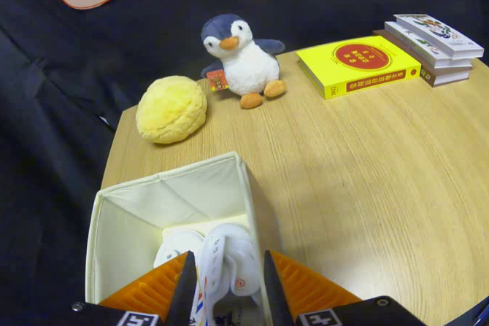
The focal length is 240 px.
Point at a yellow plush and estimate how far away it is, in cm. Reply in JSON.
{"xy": [173, 103], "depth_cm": 44.8}
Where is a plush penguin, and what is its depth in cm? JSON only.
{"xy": [244, 53], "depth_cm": 44.0}
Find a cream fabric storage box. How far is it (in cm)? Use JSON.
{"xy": [199, 195], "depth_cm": 28.4}
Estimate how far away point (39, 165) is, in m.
0.70
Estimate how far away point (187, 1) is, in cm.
54.3
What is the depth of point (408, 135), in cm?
34.2
